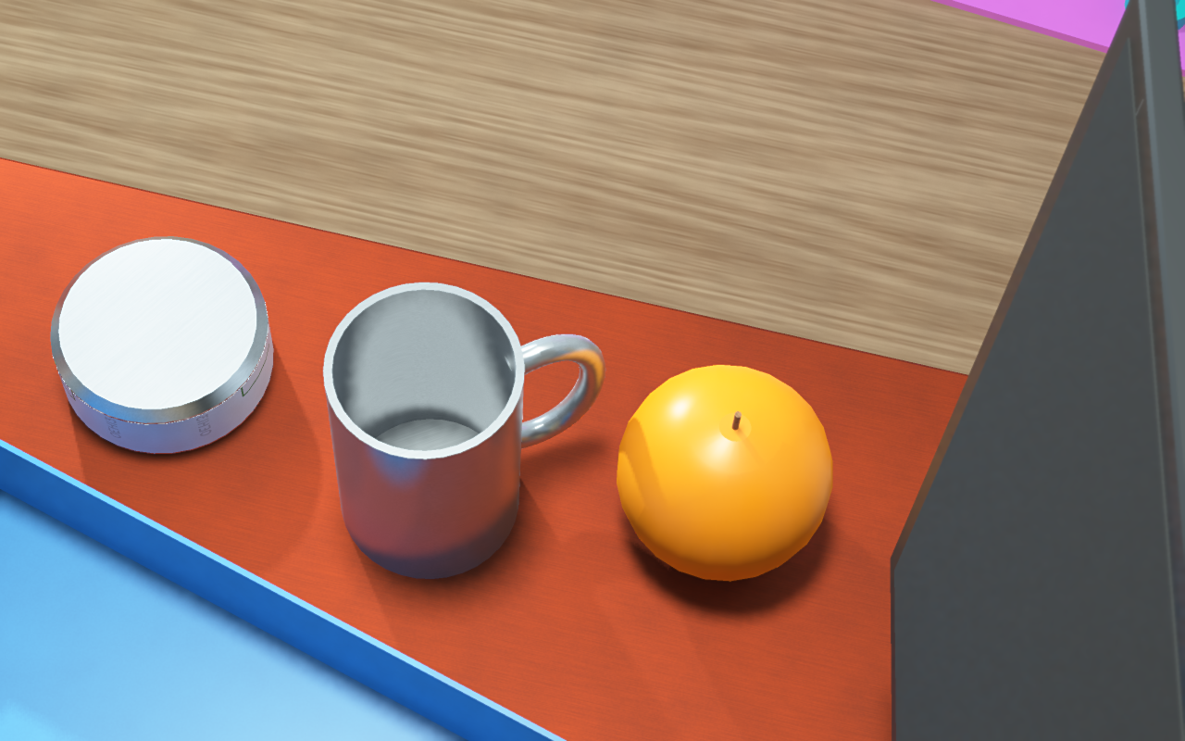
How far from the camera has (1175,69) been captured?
446 millimetres

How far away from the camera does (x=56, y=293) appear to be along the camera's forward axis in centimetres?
87.9

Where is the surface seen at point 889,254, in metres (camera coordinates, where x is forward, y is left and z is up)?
(1.775, -0.248, 0.097)

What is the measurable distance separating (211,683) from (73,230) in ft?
0.704

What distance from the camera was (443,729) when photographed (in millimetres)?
794

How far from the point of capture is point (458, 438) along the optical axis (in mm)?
851

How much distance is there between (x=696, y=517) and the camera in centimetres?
77.6

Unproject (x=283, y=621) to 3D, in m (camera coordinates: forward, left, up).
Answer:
(0.788, 0.115, -0.093)

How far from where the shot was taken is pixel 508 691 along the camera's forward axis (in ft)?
2.644

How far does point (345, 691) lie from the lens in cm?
80.0

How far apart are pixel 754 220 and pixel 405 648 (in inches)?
40.20

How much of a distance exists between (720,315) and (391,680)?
98.8cm

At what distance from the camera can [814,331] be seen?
1736 mm

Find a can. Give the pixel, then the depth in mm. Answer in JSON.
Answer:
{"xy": [163, 345], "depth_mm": 830}

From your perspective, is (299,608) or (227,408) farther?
(227,408)

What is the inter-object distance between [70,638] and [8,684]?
28 millimetres
